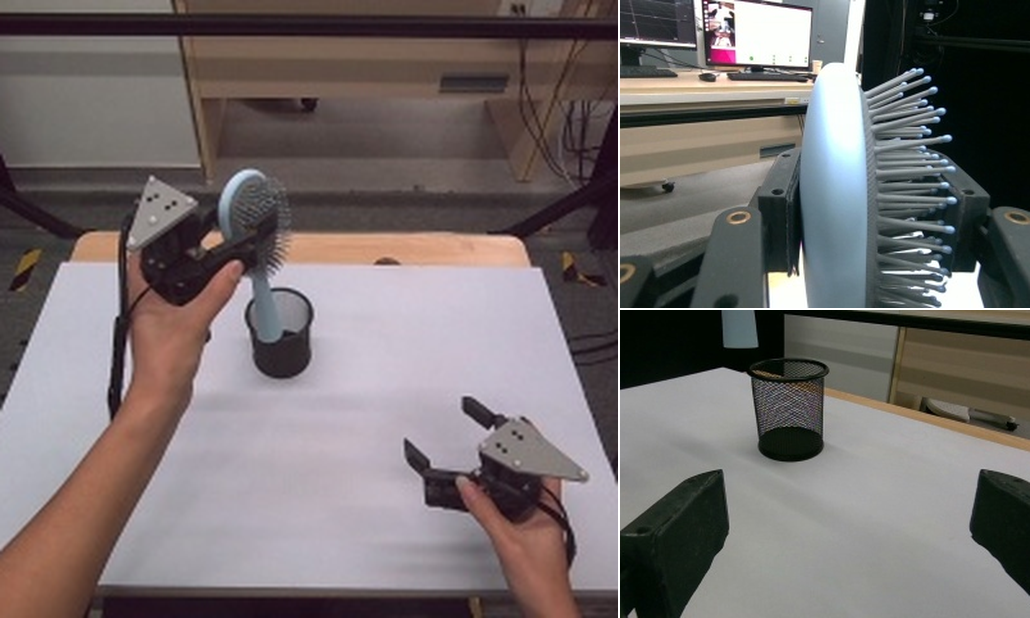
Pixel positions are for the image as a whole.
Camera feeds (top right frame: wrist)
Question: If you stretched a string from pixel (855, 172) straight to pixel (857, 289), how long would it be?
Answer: Measured in 3D, the distance from pixel (855, 172) to pixel (857, 289) is 3.1 cm.

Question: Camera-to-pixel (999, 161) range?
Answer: In this image, the depth of pixel (999, 161) is roughly 115.8 cm.

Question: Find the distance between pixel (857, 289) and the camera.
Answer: The z-distance from the camera to pixel (857, 289) is 7.3 cm.

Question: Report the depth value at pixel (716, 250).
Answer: From the look of it, pixel (716, 250) is 6.2 cm from the camera.

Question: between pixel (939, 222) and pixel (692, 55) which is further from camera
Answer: Looking at pixel (939, 222) and pixel (692, 55), the one further back is pixel (692, 55).

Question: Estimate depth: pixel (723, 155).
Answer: In camera coordinates, pixel (723, 155) has a depth of 140.2 cm.

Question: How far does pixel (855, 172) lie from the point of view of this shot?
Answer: The depth of pixel (855, 172) is 7.3 cm.

